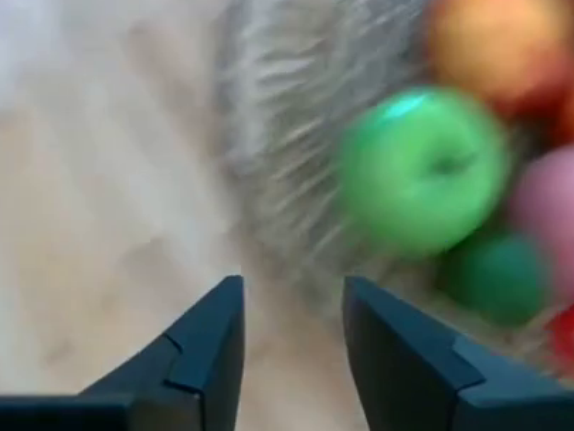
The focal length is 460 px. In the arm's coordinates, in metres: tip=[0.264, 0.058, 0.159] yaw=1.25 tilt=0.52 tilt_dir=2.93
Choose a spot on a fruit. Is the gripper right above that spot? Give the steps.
Fruit: pixel (501, 21)
Spot straight below the gripper: (298, 302)
Offset right in the picture ≈ 0.098 m
Offset up in the picture ≈ 0.133 m
Picture right, in the arm's axes = (cos(yaw), sin(yaw)) = (cos(1.25), sin(1.25)) = (0.315, 0.949)
Picture up, in the arm's axes = (-sin(yaw), cos(yaw)) = (-0.949, 0.315)
Move = offset right · picture right + offset up · picture up = 0.098 · (0.315, 0.949) + 0.133 · (-0.949, 0.315) = (-0.095, 0.135) m
Goal = tip + move = (0.264, 0.058) + (-0.095, 0.135) = (0.169, 0.193) m
Length of the move = √((-0.095)² + 0.135²) = 0.165 m
Lined up (within 0.02 m)? 0.165 ≥ 0.02, so no
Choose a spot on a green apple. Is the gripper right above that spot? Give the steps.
Green apple: pixel (423, 156)
Spot straight below the gripper: (298, 302)
Offset right in the picture ≈ 0.056 m
Offset up in the picture ≈ 0.064 m
Picture right, in the arm's axes = (cos(yaw), sin(yaw)) = (cos(1.25), sin(1.25)) = (0.315, 0.949)
Picture up, in the arm's axes = (-sin(yaw), cos(yaw)) = (-0.949, 0.315)
Move = offset right · picture right + offset up · picture up = 0.056 · (0.315, 0.949) + 0.064 · (-0.949, 0.315) = (-0.043, 0.073) m
Goal = tip + move = (0.264, 0.058) + (-0.043, 0.073) = (0.221, 0.131) m
Length of the move = √((-0.043)² + 0.073²) = 0.085 m
Lined up (within 0.02 m)? 0.085 ≥ 0.02, so no
